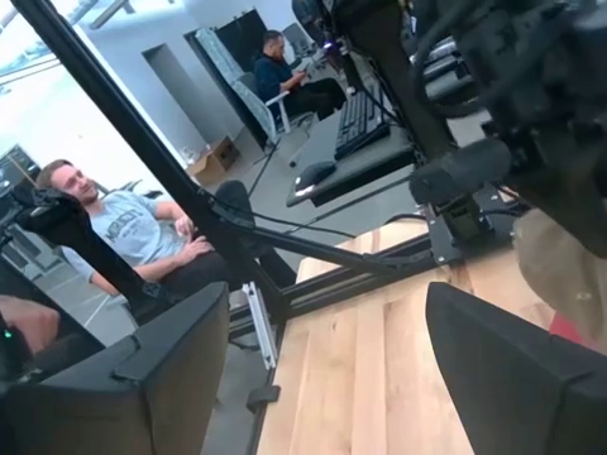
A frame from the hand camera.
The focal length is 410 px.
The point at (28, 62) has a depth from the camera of 422.5 centimetres.
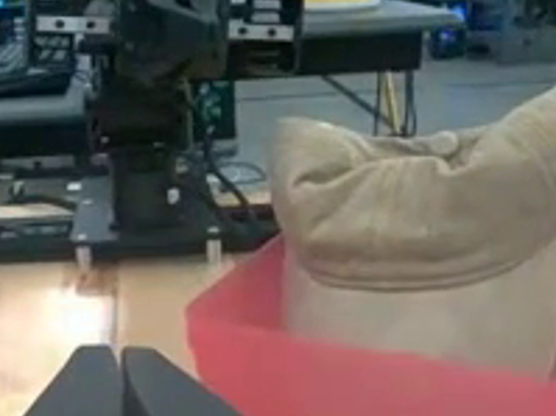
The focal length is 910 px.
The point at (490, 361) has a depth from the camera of 48.6 centimetres.
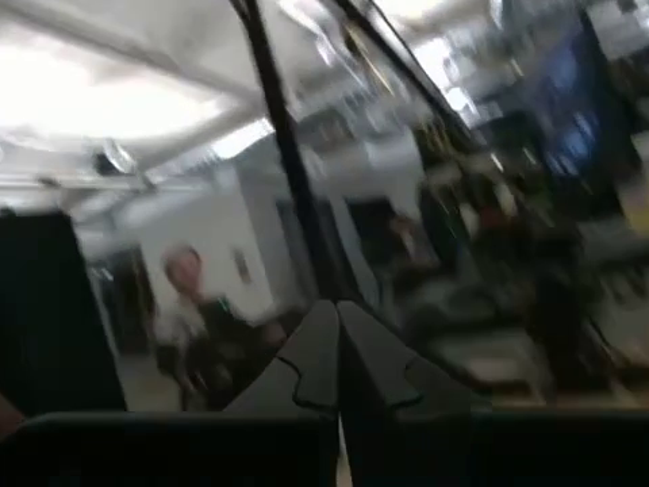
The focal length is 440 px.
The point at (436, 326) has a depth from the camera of 115.6 centimetres.
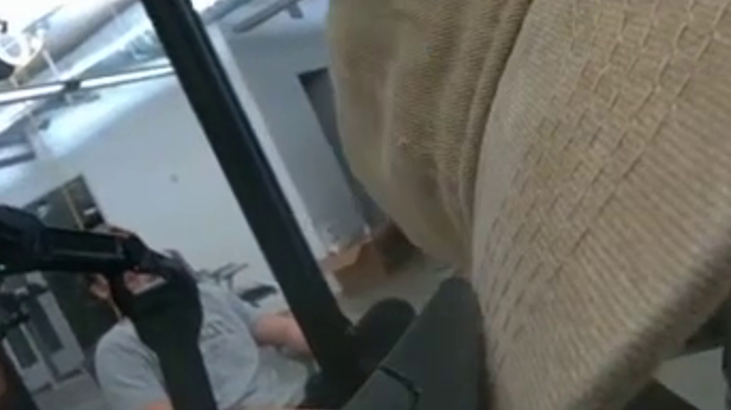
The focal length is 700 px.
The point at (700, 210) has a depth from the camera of 6.3 centimetres.
